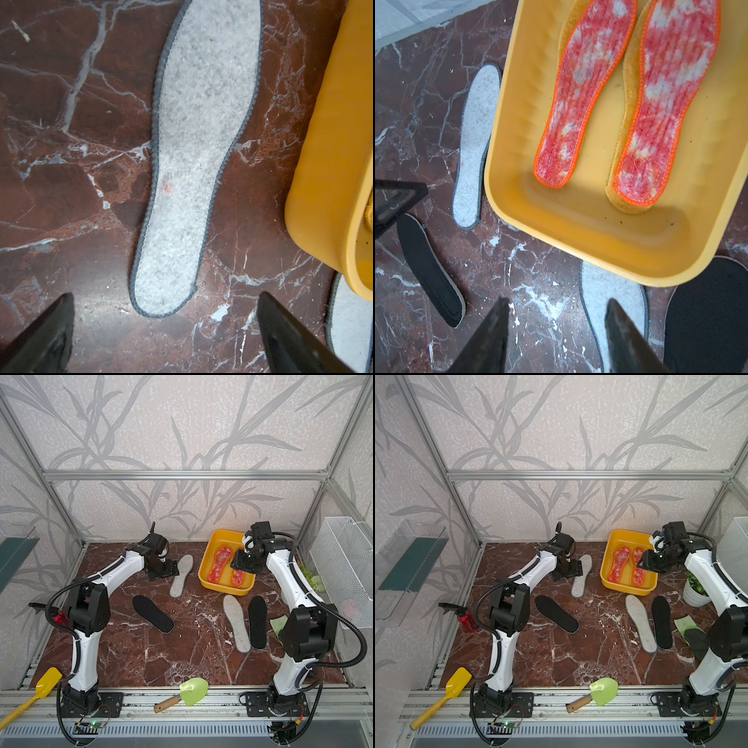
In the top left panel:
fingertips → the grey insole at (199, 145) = 10.8 cm
